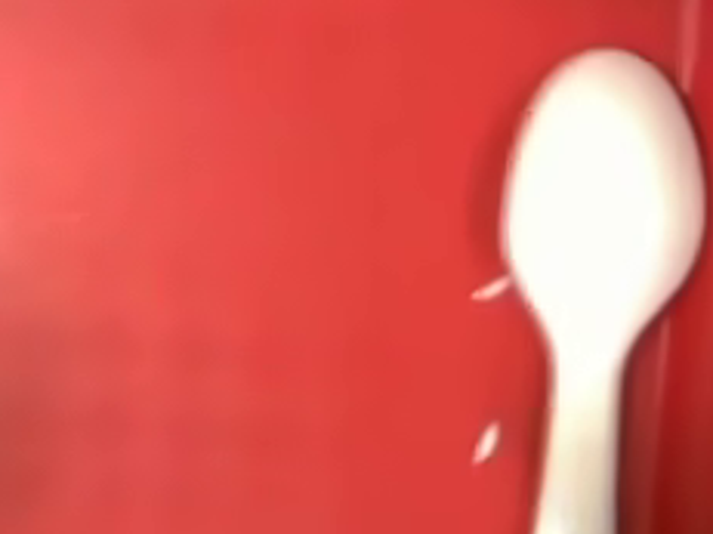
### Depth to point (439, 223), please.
Point (439, 223) is at a depth of 194 mm.

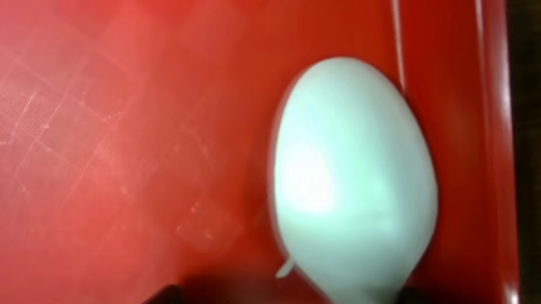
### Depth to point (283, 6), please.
Point (283, 6) is at a depth of 87 mm.

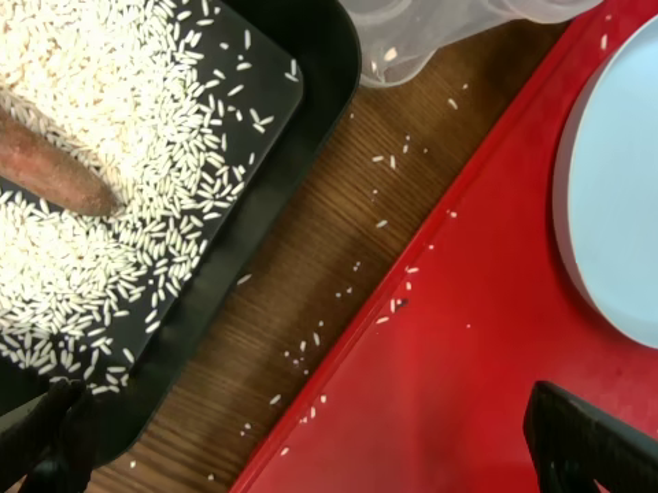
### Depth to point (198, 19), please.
Point (198, 19) is at a depth of 173 mm.

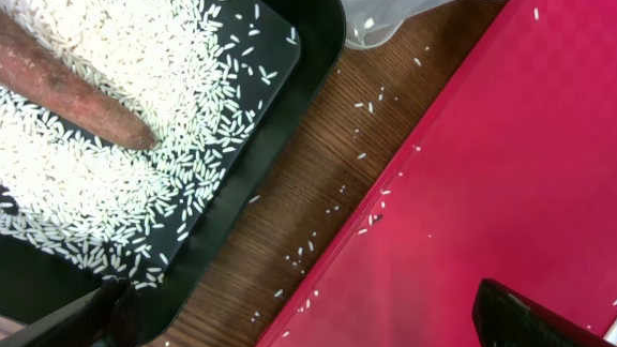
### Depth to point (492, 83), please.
Point (492, 83) is at a depth of 227 mm.

